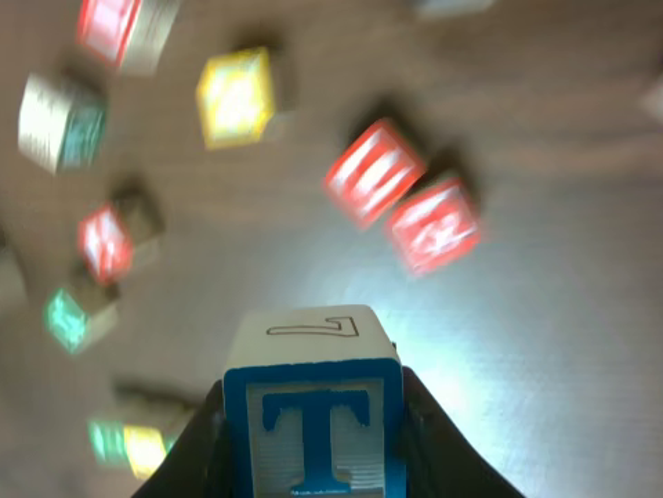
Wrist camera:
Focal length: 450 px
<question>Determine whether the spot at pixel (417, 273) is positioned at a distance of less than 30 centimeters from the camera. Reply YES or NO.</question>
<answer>YES</answer>
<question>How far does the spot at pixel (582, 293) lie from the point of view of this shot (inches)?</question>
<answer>8.5 inches</answer>
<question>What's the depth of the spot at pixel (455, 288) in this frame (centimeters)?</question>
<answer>23.2 centimeters</answer>
